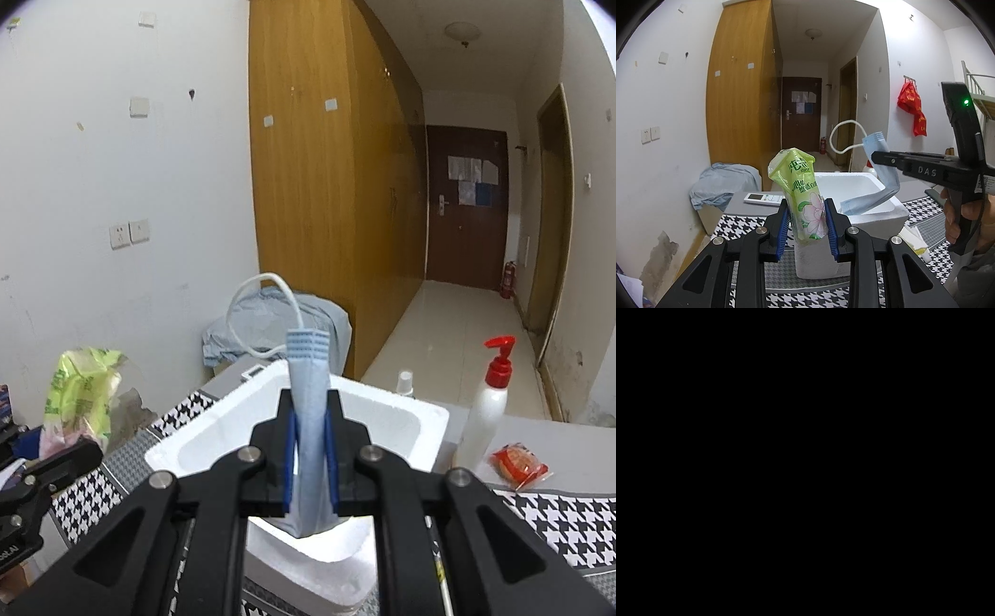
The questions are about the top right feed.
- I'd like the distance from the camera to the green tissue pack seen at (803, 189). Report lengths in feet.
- 0.3 feet.
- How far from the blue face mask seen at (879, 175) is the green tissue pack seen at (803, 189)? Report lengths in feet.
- 0.5 feet.
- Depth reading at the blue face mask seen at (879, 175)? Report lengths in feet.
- 0.7 feet.
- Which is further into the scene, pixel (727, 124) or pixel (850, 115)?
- Pixel (850, 115).
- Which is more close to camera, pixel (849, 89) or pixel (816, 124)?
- Pixel (849, 89).
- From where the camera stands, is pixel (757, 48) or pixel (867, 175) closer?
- Pixel (867, 175).
